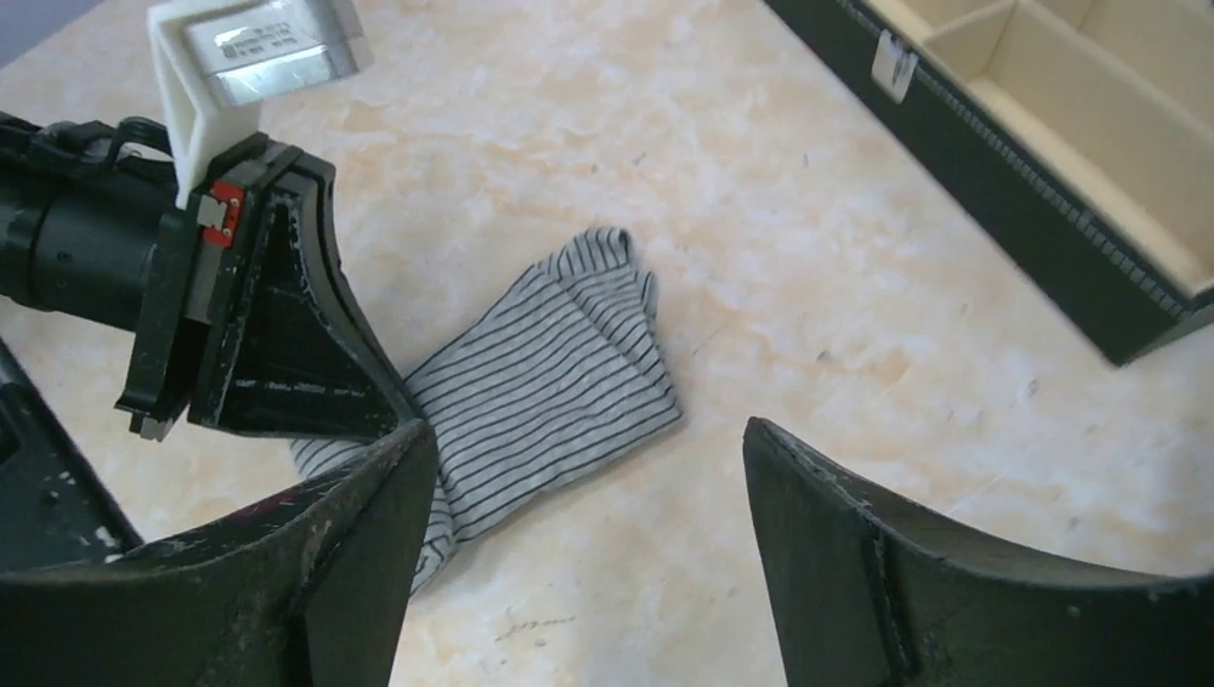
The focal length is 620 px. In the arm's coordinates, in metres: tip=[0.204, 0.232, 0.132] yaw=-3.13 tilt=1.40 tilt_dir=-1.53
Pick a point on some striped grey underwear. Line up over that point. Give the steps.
Striped grey underwear: at (541, 392)
Where the gripper would land: (642, 545)
Gap right in the picture ≈ -0.042 m
Gap up in the picture ≈ 0.066 m
Picture right, in the arm's axes = (cos(yaw), sin(yaw)) = (cos(-3.13), sin(-3.13)) = (-1.000, -0.012)
Picture up, in the arm's axes = (-sin(yaw), cos(yaw)) = (0.012, -1.000)
Move = gap right × picture right + gap up × picture up = -0.042 × (-1.000, -0.012) + 0.066 × (0.012, -1.000) = (0.043, -0.065) m
New position = tip + move = (0.204, 0.232) + (0.043, -0.065) = (0.247, 0.167) m
Distance to move = √(0.043² + (-0.065)²) = 0.078 m
Lined up before the move (within 0.02 m)? 0.078 ≥ 0.02, so no
